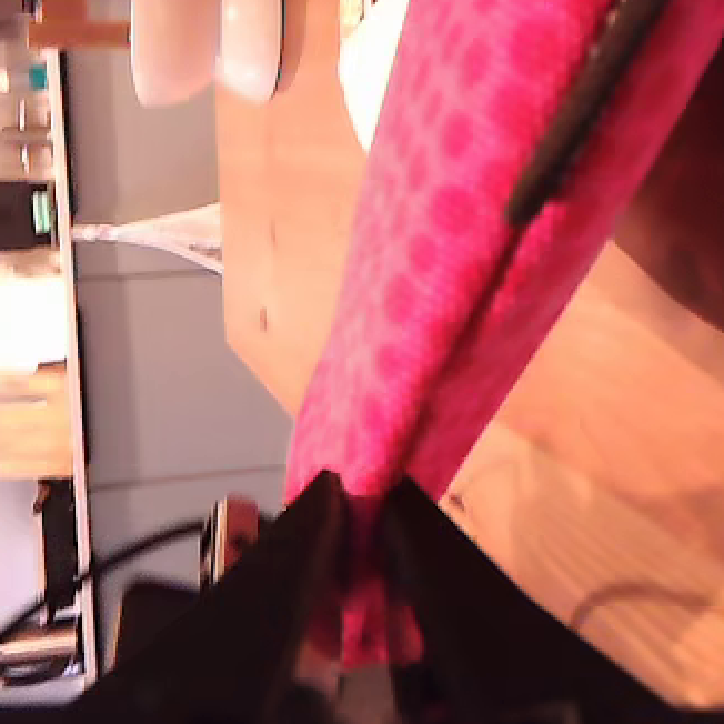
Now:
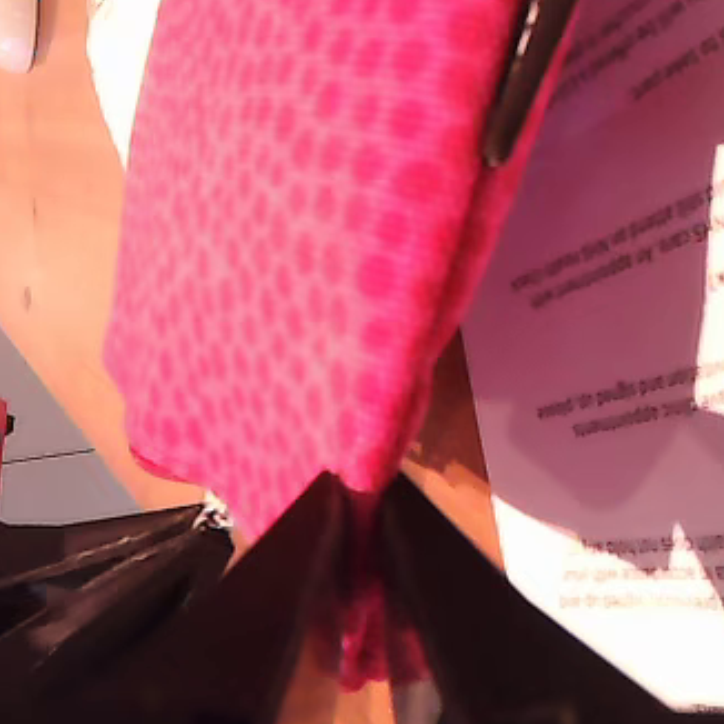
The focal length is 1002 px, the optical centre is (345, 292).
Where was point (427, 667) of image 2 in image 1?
on the gripper
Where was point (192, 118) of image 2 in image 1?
hidden
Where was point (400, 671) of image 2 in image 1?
on the gripper
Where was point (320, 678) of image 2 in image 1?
on the gripper
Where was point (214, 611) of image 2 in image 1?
on the gripper
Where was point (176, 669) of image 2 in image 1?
on the gripper
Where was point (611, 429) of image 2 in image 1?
out of view
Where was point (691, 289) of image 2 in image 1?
out of view
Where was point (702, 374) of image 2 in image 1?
out of view
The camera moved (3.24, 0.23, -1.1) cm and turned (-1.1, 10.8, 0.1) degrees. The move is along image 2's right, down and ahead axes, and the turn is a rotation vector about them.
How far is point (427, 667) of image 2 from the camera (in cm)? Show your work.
Match in image 1: it moves with the camera, so can't triangulate
Depth by eye ≈ 9.2 cm
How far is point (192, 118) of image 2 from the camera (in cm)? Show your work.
Match in image 1: hidden, so can't triangulate
Depth by eye ≈ 19.3 cm
